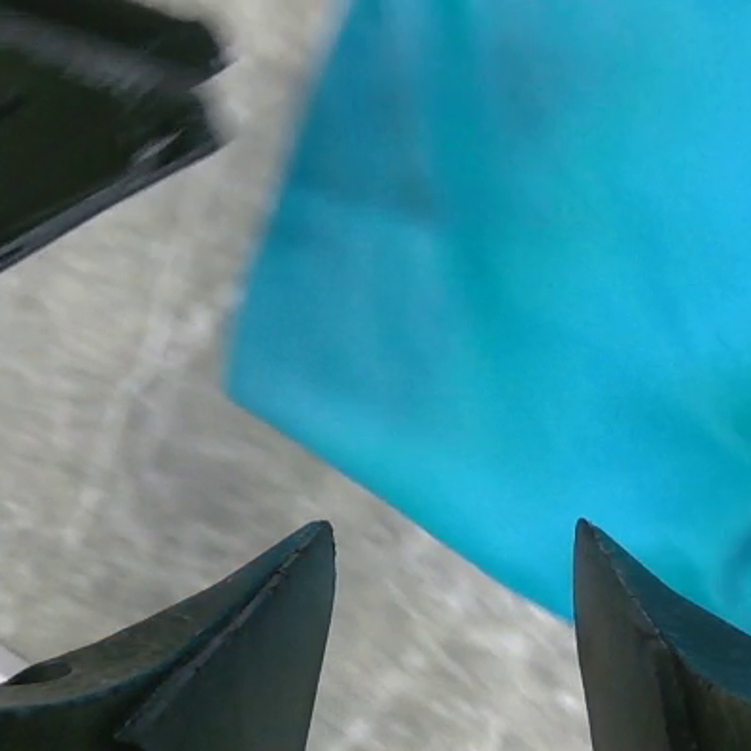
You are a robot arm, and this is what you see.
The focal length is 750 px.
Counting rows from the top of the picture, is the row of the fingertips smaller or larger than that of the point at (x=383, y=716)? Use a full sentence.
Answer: The row number is smaller for the fingertips.
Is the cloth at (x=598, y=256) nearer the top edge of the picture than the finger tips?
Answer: Yes.
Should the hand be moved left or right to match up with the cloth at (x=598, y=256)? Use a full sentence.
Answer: To reach the cloth at (x=598, y=256), the hand has to go right.
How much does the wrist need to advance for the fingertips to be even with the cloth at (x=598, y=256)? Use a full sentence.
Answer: The approach depth from the fingertips to the cloth at (x=598, y=256) is about 4.2 in.
